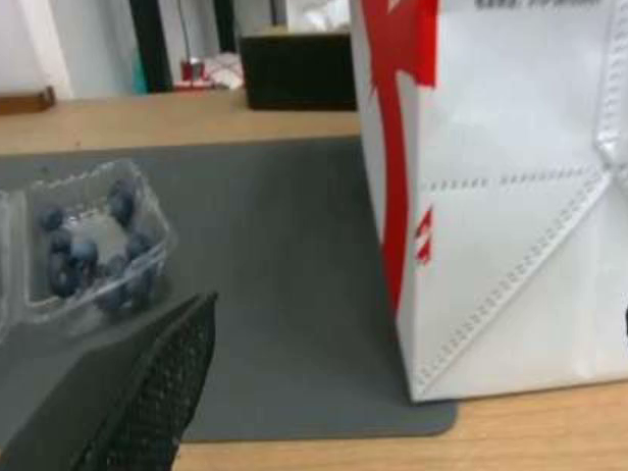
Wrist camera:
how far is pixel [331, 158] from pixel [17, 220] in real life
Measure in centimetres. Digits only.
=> 29.4
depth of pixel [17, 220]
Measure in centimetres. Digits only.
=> 42.4
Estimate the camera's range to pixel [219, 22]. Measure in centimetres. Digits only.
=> 146.2
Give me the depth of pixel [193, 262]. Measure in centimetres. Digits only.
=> 41.3
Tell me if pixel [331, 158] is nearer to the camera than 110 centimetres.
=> yes
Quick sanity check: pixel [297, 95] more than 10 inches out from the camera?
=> yes
